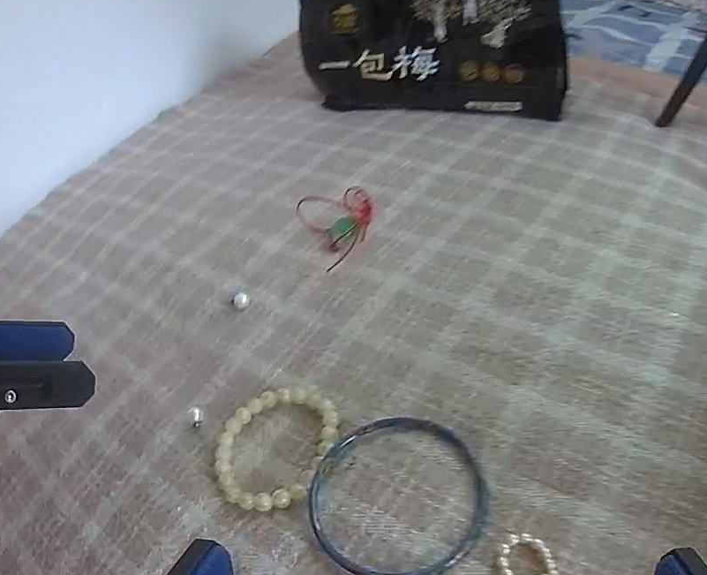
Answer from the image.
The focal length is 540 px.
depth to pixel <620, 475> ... 0.182 m
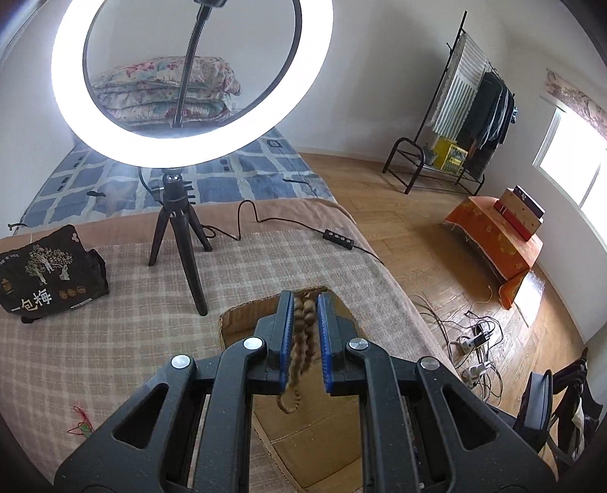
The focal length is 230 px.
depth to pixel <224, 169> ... 0.651 m
